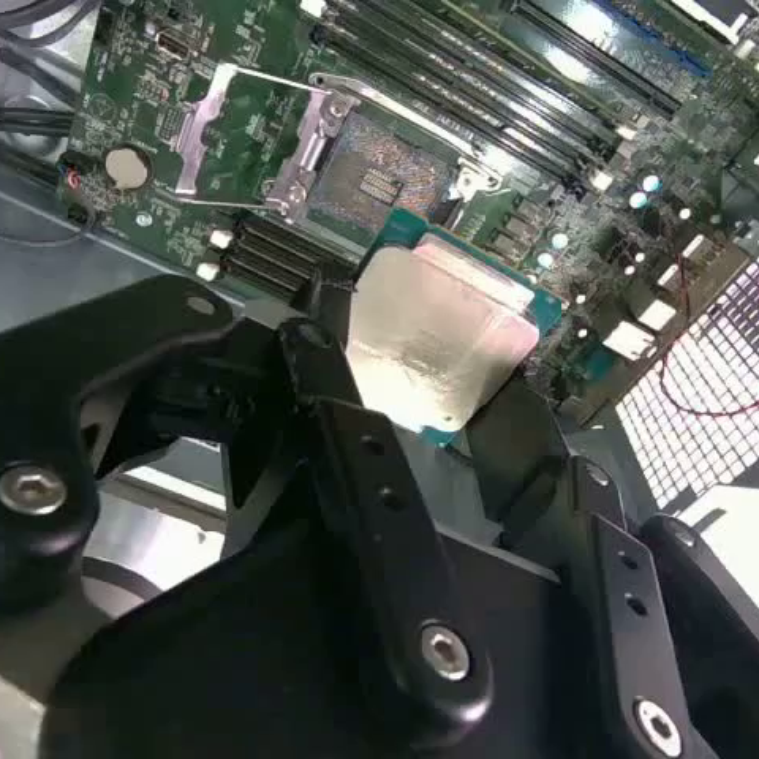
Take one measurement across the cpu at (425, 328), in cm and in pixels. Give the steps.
Physical size ≈ 4.3 cm
Edge pixels: (353, 284), (507, 378)
Apparent size = √((507 − 353)² + (378 − 284)²) = 180 px
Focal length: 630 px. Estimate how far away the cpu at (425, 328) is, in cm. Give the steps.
Depth = focal length × physical size ÷ apparent size = 630 × 4.3 ÷ 180 = 15.1 cm
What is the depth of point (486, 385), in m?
0.150
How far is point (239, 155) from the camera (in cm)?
30.3
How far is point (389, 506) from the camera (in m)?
0.079
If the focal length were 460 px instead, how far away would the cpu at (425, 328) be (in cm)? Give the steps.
Depth = focal length × physical size ÷ apparent size = 460 × 4.3 ÷ 180 = 11.0 cm
